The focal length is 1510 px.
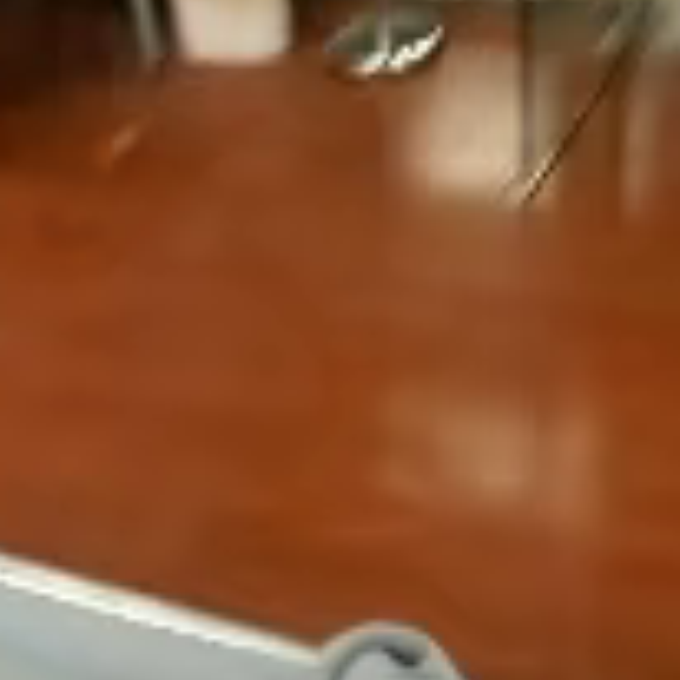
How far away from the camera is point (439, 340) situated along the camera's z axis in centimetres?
186.6

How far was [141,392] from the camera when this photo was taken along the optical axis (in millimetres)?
1839

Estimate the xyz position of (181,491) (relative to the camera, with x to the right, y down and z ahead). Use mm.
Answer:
(-178, 171, 1693)

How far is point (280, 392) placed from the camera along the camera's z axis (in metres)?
1.813

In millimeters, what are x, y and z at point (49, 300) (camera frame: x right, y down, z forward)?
(-386, -52, 2017)

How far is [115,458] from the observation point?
5.733 ft

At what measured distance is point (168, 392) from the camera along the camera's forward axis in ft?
6.017

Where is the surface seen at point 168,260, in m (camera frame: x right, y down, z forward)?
(-0.232, -0.106, 2.060)

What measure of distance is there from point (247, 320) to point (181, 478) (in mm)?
299

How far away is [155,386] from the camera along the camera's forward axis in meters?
1.850

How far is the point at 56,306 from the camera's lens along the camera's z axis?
2000 millimetres

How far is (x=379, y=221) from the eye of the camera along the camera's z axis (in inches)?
81.86

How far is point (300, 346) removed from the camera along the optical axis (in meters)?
1.883
